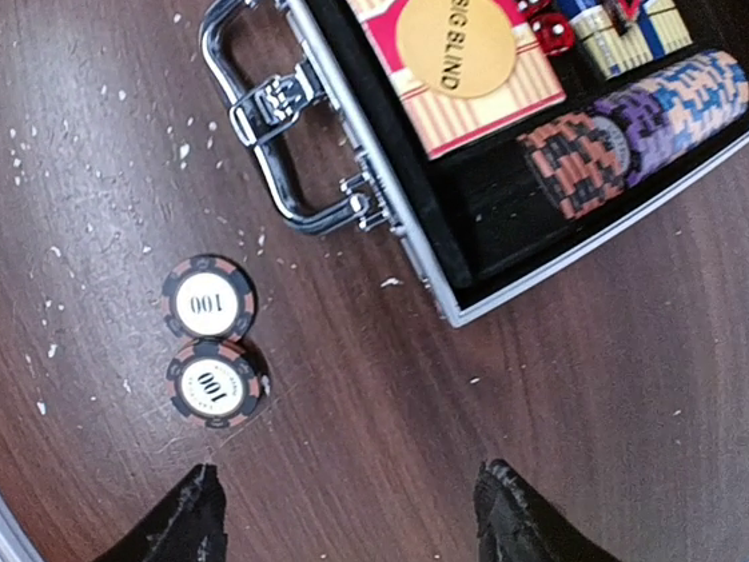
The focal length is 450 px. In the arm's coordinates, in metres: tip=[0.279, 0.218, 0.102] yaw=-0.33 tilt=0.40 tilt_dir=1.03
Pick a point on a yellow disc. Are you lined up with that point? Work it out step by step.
Yellow disc: at (457, 40)
Where the gripper would land: (330, 368)
Offset right in the image ≈ 0.048 m
Offset up in the image ≈ 0.129 m
Image right, in the arm's axes = (cos(yaw), sin(yaw)) = (cos(-0.33), sin(-0.33)) = (0.946, -0.324)
Image up, in the arm's axes = (-sin(yaw), cos(yaw)) = (0.324, 0.946)
Move = offset right × image right + offset up × image up = 0.048 × (0.946, -0.324) + 0.129 × (0.324, 0.946) = (0.087, 0.106) m
Goal = tip + move = (0.279, 0.218) + (0.087, 0.106) = (0.366, 0.324) m
Length of the move = √(0.087² + 0.106²) = 0.137 m
Lined up (within 0.02 m)? 0.137 ≥ 0.02, so no
